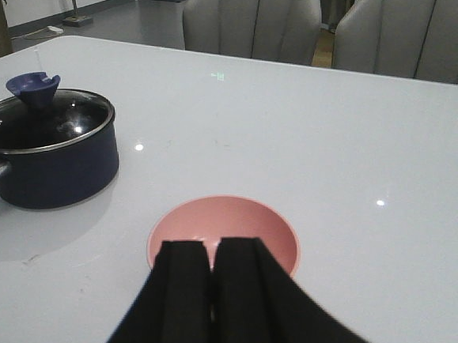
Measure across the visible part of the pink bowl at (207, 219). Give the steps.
Real size ~ 13.0 cm
Opposite edges: (154, 229), (296, 237)
Apparent size = sqrt((296 - 154)**2 + (237 - 229)**2) = 142 px
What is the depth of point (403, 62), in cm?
118.6
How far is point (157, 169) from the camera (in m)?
0.547
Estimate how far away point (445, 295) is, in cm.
36.5
